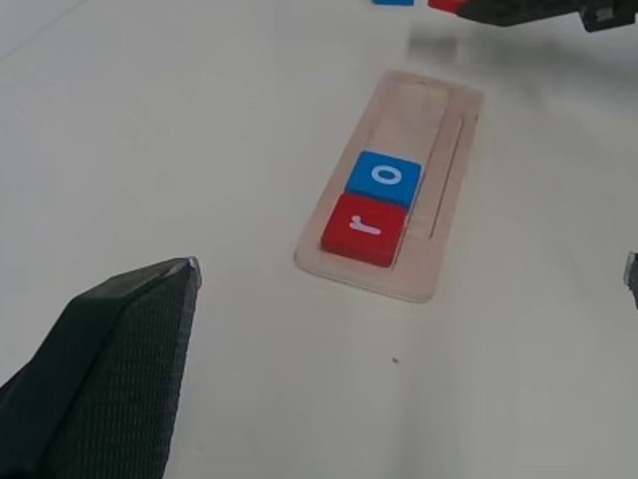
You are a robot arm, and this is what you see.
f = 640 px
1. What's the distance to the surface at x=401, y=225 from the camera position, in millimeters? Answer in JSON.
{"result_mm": 270}
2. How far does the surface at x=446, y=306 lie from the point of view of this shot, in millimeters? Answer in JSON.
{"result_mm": 246}
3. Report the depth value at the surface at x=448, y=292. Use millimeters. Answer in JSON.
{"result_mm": 251}
